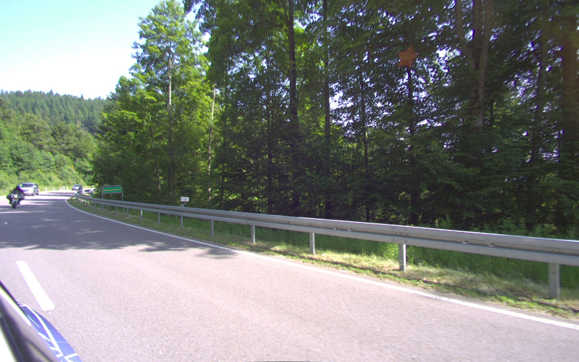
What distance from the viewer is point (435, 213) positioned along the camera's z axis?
9.57 meters

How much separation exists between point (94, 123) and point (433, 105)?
1905 inches

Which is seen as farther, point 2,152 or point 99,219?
point 2,152

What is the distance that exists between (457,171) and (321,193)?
13.7 ft

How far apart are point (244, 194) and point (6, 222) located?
10254 mm

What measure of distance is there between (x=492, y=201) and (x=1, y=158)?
88999 millimetres

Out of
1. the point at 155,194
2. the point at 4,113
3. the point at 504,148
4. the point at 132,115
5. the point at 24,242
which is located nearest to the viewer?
the point at 24,242

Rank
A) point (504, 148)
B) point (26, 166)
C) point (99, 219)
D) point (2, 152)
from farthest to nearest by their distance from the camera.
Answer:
point (26, 166) → point (2, 152) → point (99, 219) → point (504, 148)

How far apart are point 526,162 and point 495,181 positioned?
1.28 m

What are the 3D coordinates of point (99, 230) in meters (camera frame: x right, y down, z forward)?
(-6.59, 1.72, 10.66)

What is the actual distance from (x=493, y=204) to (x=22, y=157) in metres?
92.4

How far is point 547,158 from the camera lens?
342 inches

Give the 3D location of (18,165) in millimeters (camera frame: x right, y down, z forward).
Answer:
(-63243, -3308, 71299)

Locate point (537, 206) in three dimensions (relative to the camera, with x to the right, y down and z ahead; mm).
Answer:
(8021, 813, 9559)

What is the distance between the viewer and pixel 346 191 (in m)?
10.2

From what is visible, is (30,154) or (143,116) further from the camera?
(30,154)

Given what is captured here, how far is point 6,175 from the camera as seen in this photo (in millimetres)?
64487

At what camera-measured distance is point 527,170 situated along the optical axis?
9725mm

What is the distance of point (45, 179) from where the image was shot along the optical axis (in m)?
78.8

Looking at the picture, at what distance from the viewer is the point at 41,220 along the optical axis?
45.9ft

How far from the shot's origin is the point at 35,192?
46183mm

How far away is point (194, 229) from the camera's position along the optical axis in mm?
12685

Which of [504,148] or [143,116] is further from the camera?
[143,116]
